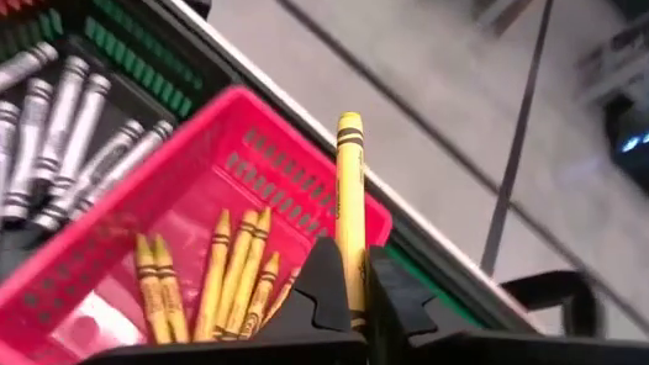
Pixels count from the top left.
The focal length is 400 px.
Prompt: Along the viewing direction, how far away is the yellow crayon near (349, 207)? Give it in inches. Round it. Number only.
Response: 4

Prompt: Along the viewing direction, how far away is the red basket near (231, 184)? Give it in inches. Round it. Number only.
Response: 10

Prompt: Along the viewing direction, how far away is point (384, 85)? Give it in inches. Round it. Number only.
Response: 65

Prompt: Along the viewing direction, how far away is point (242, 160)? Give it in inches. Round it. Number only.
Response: 9

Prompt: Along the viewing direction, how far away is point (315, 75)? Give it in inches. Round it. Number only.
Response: 58

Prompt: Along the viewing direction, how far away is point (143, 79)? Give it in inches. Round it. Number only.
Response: 9

